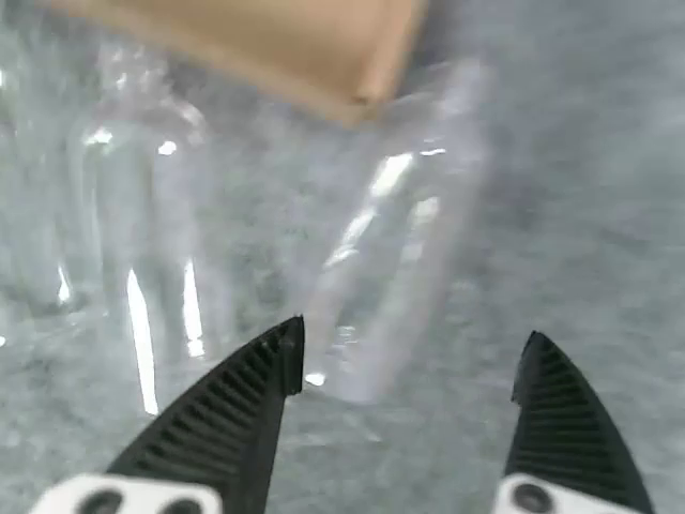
Query: From where this photo was taken, how far away is point 353,111 (m)? Round it.
Result: 0.17 m
Query: What's the depth of point 468,496 in this frame (m)? Round it.
Result: 0.20 m
Query: How far away from the viewer does point 177,145 sit (m)? Round it.
Result: 0.18 m
Query: From point 177,145, how far is point 24,494 (m)? Round it.
Result: 0.15 m
Query: Estimate how far point 353,111 lies from point 393,404 in the physical scene. Report lengths in m. Round it.
Result: 0.11 m
